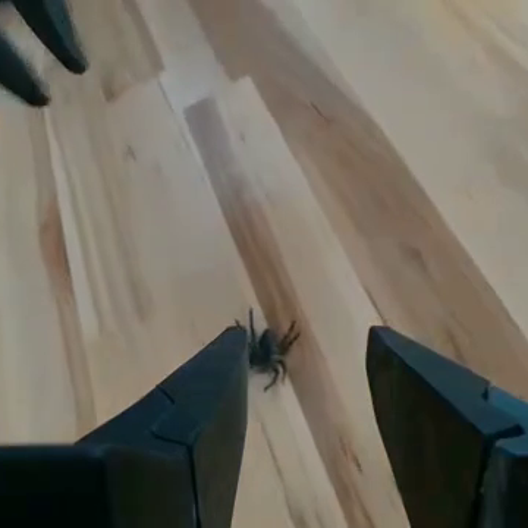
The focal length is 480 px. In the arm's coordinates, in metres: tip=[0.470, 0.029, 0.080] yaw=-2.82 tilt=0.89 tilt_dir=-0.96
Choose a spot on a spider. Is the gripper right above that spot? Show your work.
Spider: at (269, 349)
Spot straight below the gripper: (372, 414)
Error right in the image ≈ -0.040 m
Error up in the image ≈ 0.029 m
Image right, in the arm's axes = (cos(yaw), sin(yaw)) = (cos(-2.82), sin(-2.82)) = (-0.949, -0.316)
Image up, in the arm's axes = (-sin(yaw), cos(yaw)) = (0.316, -0.949)
Move = error right × image right + error up × image up = -0.040 × (-0.949, -0.316) + 0.029 × (0.316, -0.949) = (0.047, -0.015) m
Target = tip + move = (0.470, 0.029) + (0.047, -0.015) = (0.517, 0.014) m
Length of the move = √(0.047² + (-0.015)²) = 0.049 m
Lined up (within 0.02 m)? 0.049 ≥ 0.02, so no
